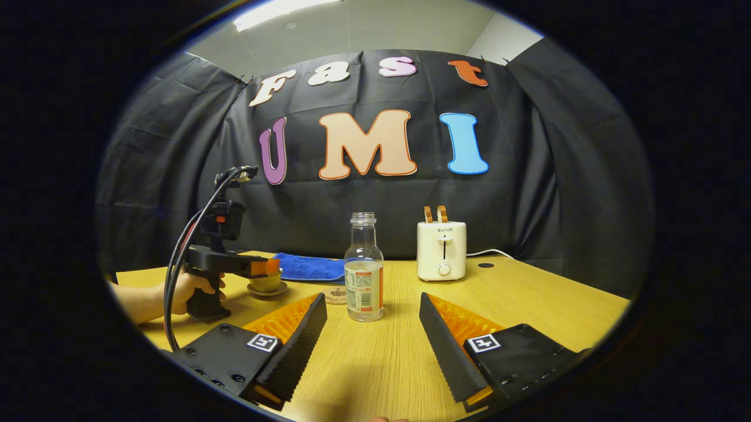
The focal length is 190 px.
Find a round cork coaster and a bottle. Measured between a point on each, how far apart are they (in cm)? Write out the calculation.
Round cork coaster: pixel (335, 293), depth ≈ 38.9 cm
Bottle: pixel (364, 257), depth ≈ 27.7 cm
Offset across the image ≈ 15.3 cm
Depth offset = 38.9 − 27.7 = 11.2 cm
Straight-line distance = √(offset across the image² + depth offset²) = √(15.3² + 11.2²) = 19.0 cm
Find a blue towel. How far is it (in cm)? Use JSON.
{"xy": [306, 268], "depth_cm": 49.4}
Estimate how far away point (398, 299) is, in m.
0.363
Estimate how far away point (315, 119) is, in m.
0.700
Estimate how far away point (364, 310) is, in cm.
27.3
